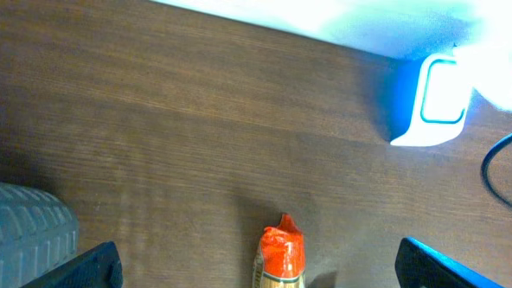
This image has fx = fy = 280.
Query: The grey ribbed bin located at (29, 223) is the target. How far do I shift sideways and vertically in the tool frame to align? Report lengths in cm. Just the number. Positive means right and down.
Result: -19.1, 7.9
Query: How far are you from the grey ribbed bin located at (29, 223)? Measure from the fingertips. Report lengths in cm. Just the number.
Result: 23.5
